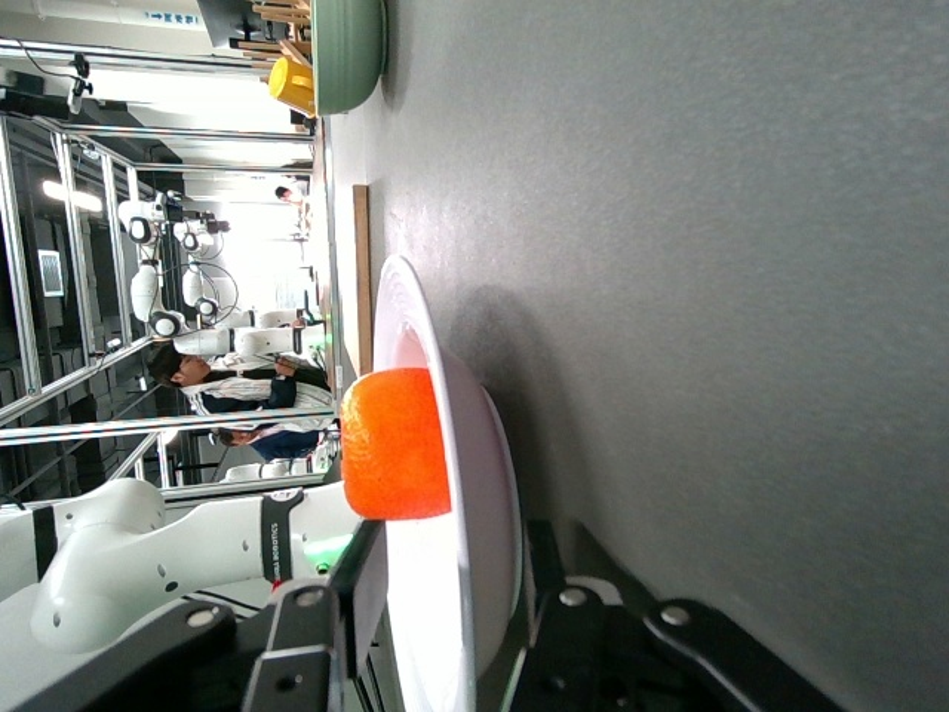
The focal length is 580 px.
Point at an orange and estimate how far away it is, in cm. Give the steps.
Pixel: (393, 451)
Endpoints: (381, 370), (399, 518)
Apparent size = √((399 - 381)² + (518 - 370)²) = 149 px
Actual size ≈ 6.0 cm
Depth = focal length × actual size / apparent size = 580 × 6.0 / 149 = 23.4 cm
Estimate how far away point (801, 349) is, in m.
0.09
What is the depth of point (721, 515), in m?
0.10
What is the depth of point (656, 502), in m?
0.12
